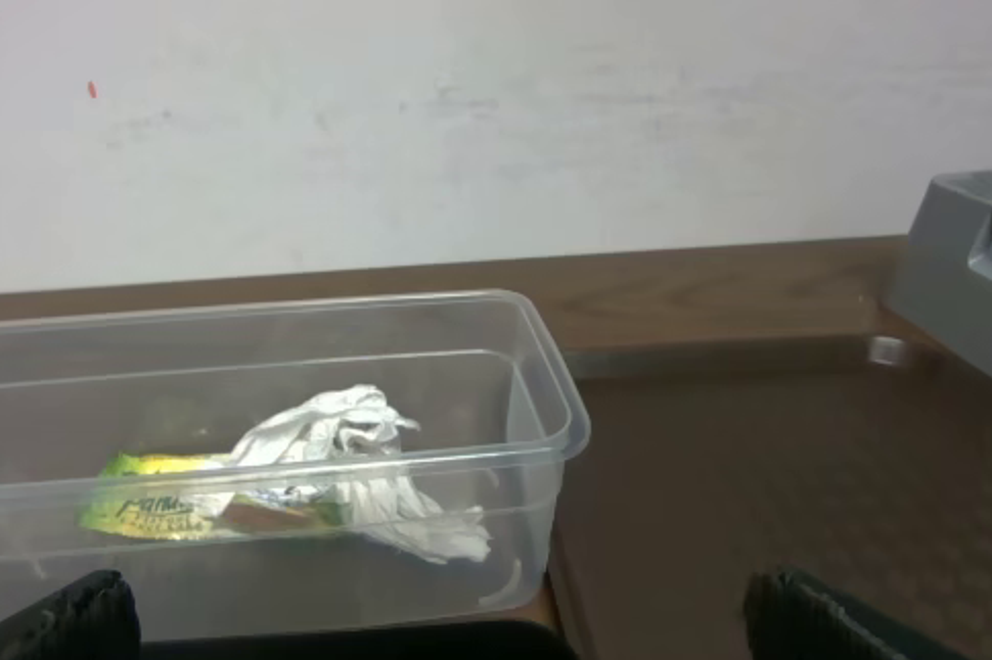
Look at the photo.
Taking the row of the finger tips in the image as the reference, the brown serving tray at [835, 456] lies above it.
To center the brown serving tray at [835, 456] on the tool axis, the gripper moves 22.6 centimetres to the right and 13.8 centimetres down.
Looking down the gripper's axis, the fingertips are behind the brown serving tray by 24.5 centimetres.
